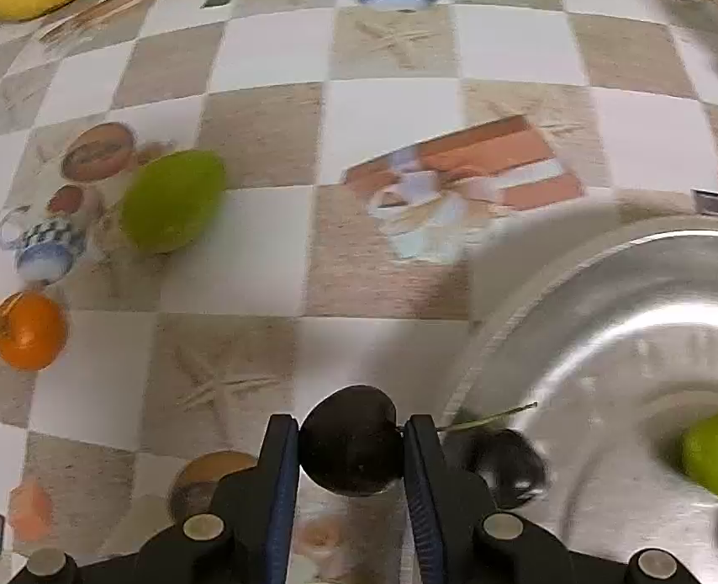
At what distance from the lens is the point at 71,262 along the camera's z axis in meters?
0.234

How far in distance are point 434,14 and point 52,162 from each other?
237mm

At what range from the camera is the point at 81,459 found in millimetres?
196

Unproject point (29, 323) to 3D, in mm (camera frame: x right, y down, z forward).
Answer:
(-145, 13, 193)

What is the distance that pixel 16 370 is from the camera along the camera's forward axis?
8.53 inches

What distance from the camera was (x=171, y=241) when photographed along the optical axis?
0.208 metres

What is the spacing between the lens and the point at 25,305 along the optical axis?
0.640ft

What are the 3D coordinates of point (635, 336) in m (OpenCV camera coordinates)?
(0.107, 0.017, 0.179)

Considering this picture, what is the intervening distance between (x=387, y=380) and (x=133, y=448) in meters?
0.110

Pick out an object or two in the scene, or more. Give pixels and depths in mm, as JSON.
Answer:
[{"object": "steel tray", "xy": [667, 259], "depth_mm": 167}, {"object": "dark plum", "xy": [350, 450], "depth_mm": 117}]

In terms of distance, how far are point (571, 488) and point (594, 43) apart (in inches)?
8.80

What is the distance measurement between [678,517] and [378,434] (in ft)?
0.433

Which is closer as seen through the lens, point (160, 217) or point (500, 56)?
point (160, 217)

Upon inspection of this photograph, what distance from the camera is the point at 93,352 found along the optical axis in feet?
0.701

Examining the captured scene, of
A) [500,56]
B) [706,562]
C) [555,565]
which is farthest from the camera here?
[500,56]

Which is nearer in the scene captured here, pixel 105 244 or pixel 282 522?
pixel 282 522

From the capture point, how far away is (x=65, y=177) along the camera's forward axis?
25.5 centimetres

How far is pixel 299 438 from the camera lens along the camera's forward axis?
4.76 inches
